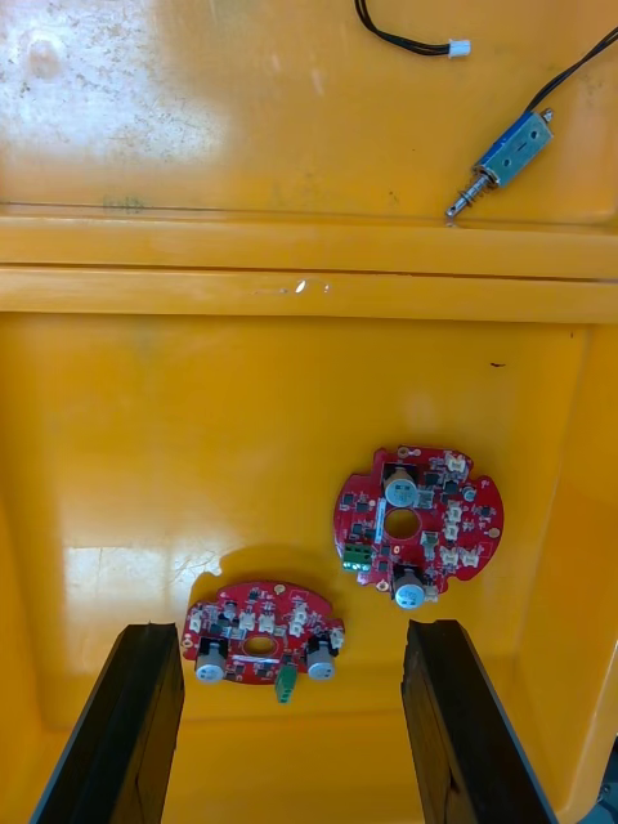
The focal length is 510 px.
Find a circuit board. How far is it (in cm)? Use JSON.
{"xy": [449, 522], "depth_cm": 27.2}
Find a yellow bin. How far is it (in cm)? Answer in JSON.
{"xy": [209, 276], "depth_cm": 17.1}
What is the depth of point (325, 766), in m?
0.308
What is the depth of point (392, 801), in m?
0.294
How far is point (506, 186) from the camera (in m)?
0.230
